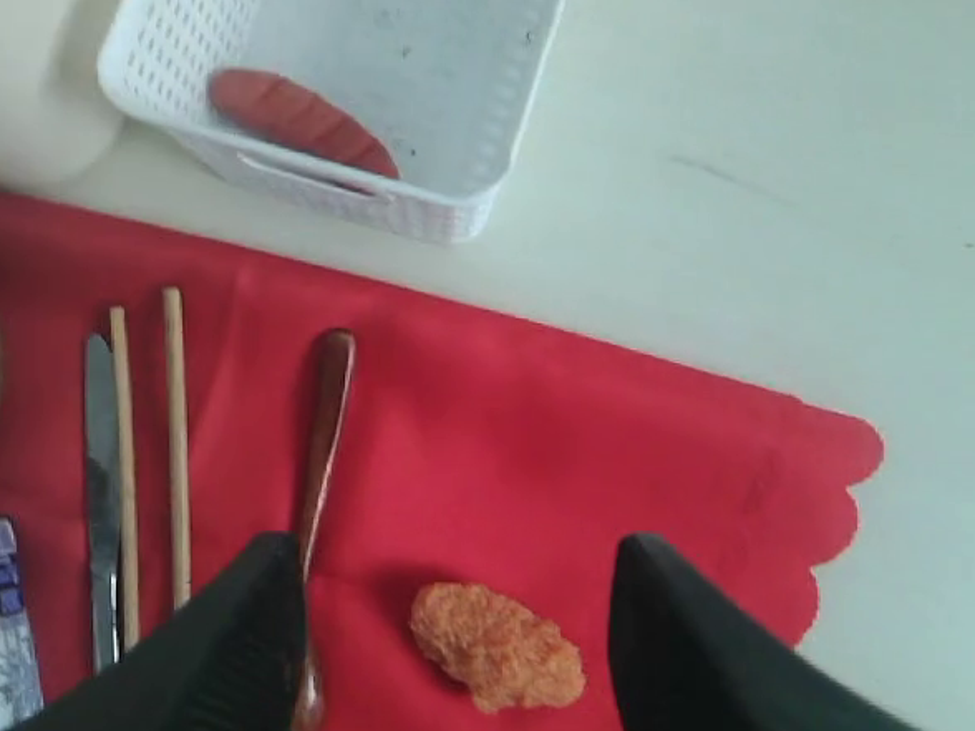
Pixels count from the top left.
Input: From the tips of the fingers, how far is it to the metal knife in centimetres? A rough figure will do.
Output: Approximately 27 centimeters.
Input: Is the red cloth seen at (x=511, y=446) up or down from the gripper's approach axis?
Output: To aim directly at the red cloth seen at (x=511, y=446), the end effector must shift, in its own frame, down.
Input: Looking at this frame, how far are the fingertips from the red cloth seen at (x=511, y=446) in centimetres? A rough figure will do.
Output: About 22 centimeters straight-line.
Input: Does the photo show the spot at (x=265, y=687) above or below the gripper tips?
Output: In the photo, the spot at (x=265, y=687) is below the gripper tips.
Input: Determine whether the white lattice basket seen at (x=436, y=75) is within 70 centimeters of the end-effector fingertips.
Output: yes
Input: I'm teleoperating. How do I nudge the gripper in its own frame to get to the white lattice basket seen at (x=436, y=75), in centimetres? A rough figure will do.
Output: It's 1 centimeter left, 7 centimeters up and 29 centimeters forward.
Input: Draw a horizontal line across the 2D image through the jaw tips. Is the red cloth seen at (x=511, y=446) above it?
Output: Yes.
